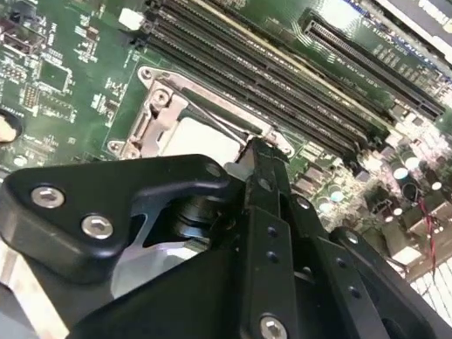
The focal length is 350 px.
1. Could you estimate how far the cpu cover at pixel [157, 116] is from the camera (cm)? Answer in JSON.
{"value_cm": 20.4}
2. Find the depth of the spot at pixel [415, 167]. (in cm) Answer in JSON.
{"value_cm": 21.4}
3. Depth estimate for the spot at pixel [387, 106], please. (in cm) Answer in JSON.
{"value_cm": 19.2}
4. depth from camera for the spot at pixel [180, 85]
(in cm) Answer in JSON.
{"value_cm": 19.4}
